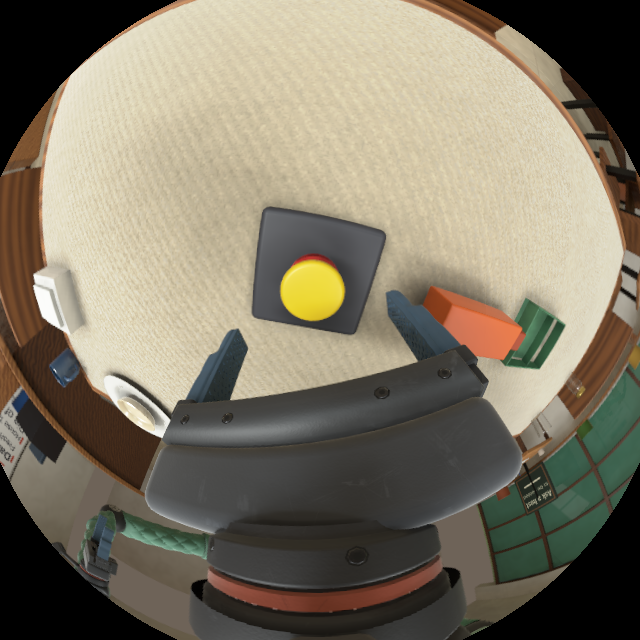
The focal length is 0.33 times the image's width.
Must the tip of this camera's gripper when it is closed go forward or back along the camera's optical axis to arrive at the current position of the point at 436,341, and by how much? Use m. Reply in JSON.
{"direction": "back", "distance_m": 0.067}

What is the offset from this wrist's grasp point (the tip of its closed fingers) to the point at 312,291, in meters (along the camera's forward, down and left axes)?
(0.011, -0.024, 0.000)

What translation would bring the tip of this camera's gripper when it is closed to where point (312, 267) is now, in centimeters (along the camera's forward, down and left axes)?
(0.1, -4.0, 0.0)

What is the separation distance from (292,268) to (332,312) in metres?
0.048

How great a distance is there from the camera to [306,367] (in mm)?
271

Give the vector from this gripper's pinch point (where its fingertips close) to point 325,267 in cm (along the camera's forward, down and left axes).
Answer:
(0.2, -4.0, -0.9)

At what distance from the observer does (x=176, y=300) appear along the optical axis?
0.725 feet

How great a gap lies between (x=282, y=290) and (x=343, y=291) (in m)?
0.048

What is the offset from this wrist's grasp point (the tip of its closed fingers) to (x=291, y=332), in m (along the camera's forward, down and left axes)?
(0.091, 0.013, 0.028)

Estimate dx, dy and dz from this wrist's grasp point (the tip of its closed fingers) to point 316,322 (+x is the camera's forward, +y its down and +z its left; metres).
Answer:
(0.071, 0.001, -0.002)

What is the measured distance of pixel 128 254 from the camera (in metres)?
0.186

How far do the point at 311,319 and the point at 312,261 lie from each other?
0.049 metres

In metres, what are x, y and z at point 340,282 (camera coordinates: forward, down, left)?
(0.160, -0.029, -0.016)

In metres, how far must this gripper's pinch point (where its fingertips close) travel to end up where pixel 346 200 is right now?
0.117

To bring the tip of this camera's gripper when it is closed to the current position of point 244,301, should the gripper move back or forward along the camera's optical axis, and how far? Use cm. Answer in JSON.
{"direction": "forward", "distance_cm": 7.1}

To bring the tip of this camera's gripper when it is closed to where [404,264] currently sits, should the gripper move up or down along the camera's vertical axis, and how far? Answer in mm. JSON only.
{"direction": "up", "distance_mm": 59}

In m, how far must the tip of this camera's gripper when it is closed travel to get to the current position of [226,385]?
0.074

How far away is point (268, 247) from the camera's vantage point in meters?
0.184

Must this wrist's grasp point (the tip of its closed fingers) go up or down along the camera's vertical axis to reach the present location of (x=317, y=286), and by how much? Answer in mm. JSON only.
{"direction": "up", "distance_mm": 27}

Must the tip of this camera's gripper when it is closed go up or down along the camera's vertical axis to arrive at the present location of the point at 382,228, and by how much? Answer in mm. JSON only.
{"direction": "up", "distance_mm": 89}
